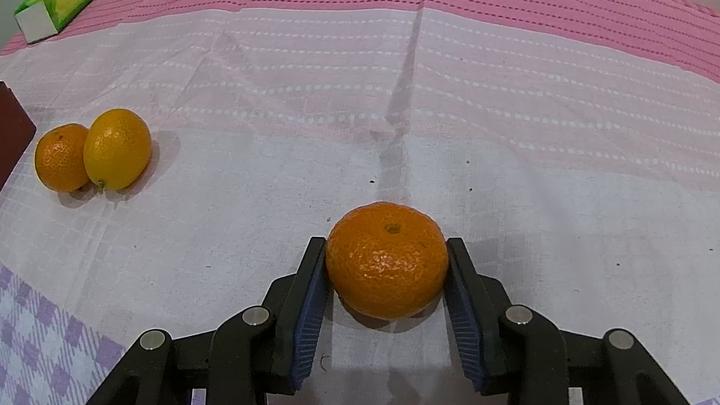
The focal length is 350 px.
the mandarin at [387, 260] physical width:
37 mm
the mandarin at [387, 260] z distance from camera:
94 mm
